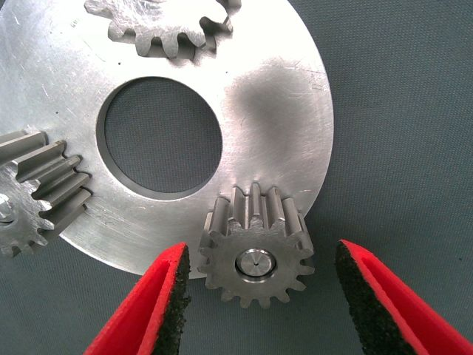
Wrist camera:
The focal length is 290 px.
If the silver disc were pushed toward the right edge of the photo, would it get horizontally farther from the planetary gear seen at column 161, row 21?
yes
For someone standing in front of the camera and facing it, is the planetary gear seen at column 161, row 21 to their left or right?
right
